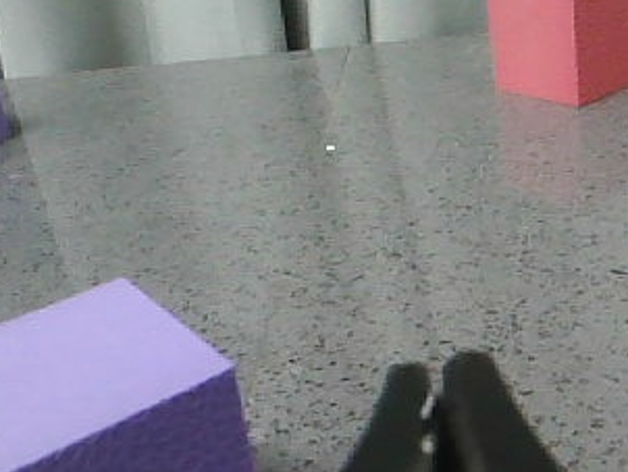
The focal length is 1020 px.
Prompt: How much distance separates the camera from the spot at pixel <570, 468> (centimetres)?
Response: About 26.4 cm.

Prompt: what is distance of the spot at pixel <360, 339> to the camera
Measure in centimetres.
Response: About 33.9 cm.

Prompt: I want to know how far the spot at pixel <360, 339> is from the spot at pixel <529, 416>. Measure in centimetres.
Response: About 7.1 cm.

Prompt: how far between the spot at pixel <531, 362> and the spot at pixel <298, 381>
Measure in centimetres.
Response: About 7.2 cm.

Prompt: What's the range from the camera to the spot at pixel <298, 381> (centimetres)?
Response: About 32.4 cm.

